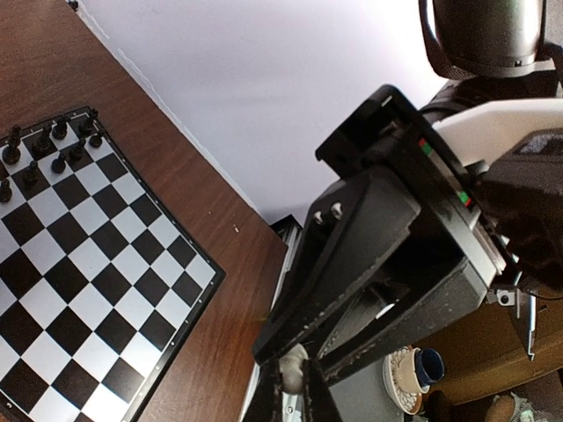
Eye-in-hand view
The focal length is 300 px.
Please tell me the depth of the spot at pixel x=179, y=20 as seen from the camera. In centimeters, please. Approximately 38.8 centimeters.
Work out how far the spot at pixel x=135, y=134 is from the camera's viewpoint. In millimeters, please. Close to 358 millimeters.
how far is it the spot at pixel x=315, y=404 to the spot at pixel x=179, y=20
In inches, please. Roughly 20.7 inches in a straight line.
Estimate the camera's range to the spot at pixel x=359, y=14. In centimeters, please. Looks like 34.9 centimeters.
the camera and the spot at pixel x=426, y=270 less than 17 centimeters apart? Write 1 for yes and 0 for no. 1
